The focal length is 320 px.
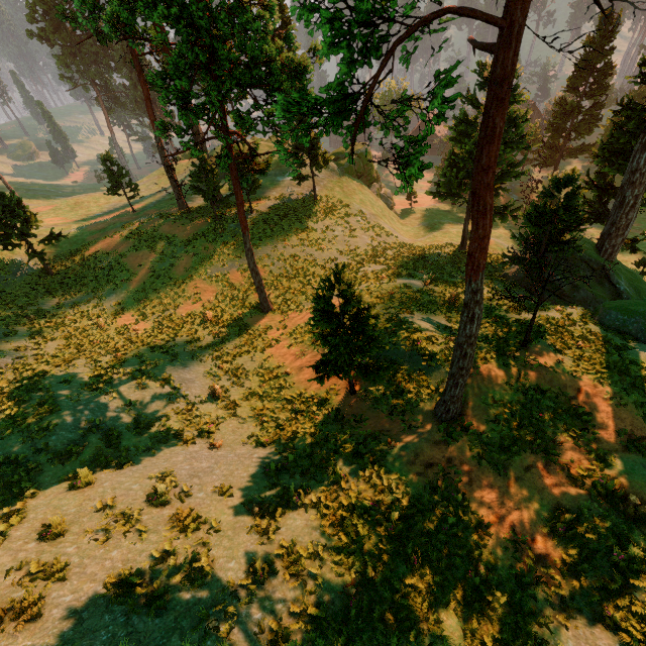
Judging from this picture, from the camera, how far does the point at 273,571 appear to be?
756cm

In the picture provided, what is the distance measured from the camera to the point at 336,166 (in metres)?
41.4

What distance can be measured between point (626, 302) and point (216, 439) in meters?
22.6

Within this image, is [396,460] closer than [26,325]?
Yes

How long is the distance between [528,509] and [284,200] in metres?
34.3

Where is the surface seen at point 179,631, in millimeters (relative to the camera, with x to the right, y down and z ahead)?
(-2740, 5874, 6152)

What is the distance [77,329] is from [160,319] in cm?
525

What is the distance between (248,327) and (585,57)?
5710 centimetres

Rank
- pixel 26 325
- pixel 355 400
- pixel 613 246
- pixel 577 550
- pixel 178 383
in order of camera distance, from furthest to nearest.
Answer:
pixel 613 246 → pixel 26 325 → pixel 178 383 → pixel 355 400 → pixel 577 550

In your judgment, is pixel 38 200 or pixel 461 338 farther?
pixel 38 200

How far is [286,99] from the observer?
5.85 metres

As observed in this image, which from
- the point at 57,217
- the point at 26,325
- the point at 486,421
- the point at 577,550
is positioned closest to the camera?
the point at 577,550

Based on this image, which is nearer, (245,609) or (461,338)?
(245,609)

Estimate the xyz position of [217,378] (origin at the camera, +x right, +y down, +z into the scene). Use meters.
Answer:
(-5.68, 2.96, 17.41)

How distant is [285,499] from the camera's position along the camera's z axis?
962cm

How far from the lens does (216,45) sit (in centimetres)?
1274

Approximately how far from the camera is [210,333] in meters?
21.5

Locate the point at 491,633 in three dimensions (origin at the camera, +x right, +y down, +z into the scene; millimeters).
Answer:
(3685, 6805, 7082)

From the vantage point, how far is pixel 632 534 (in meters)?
8.20

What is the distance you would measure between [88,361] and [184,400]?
607 centimetres

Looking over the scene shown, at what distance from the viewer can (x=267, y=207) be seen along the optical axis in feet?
112

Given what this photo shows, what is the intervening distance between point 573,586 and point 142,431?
573 inches

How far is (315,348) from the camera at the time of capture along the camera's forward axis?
1811 centimetres
